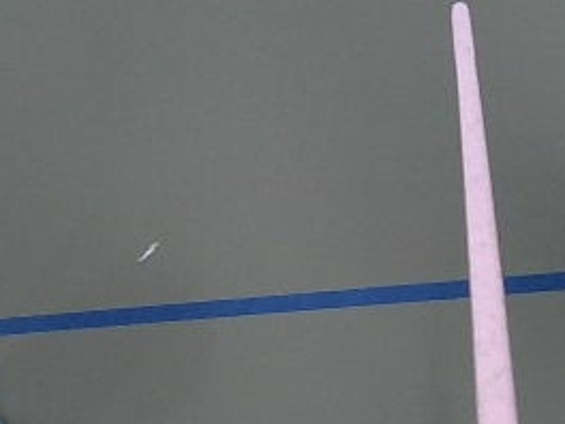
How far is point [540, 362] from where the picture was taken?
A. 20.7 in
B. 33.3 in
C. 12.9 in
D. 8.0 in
A.
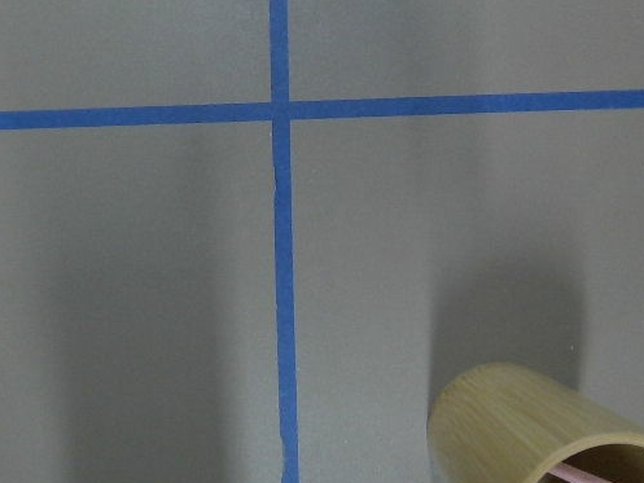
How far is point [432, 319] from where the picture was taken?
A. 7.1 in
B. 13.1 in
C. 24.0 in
B.
